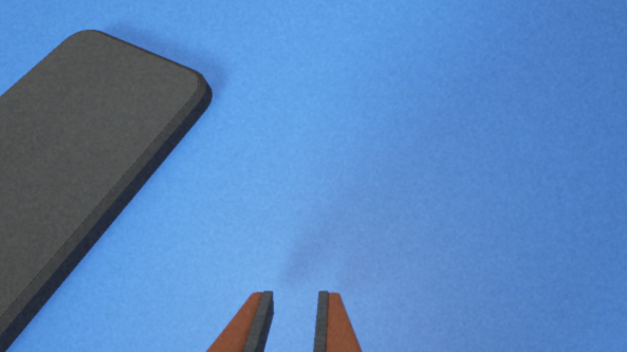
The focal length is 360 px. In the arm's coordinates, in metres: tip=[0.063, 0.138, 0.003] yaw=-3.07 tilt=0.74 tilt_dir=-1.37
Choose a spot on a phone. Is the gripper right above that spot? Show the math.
Phone: at (56, 179)
Where the gripper would land if lowered straight down: (301, 304)
Gap right in the picture ≈ -0.073 m
Gap up in the picture ≈ 0.033 m
Picture right, in the arm's axes = (cos(yaw), sin(yaw)) = (cos(-3.07), sin(-3.07)) = (-0.997, -0.072)
Picture up, in the arm's axes = (-sin(yaw), cos(yaw)) = (0.072, -0.997)
Move = gap right * picture right + gap up * picture up = -0.073 * (-0.997, -0.072) + 0.033 * (0.072, -0.997) = (0.075, -0.028) m
New position = tip + move = (0.063, 0.138) + (0.075, -0.028) = (0.138, 0.110) m
Length of the move = sqrt(0.075^2 + (-0.028)^2) = 0.080 m
Lined up (within 0.02 m)? 0.080 >= 0.02, so no
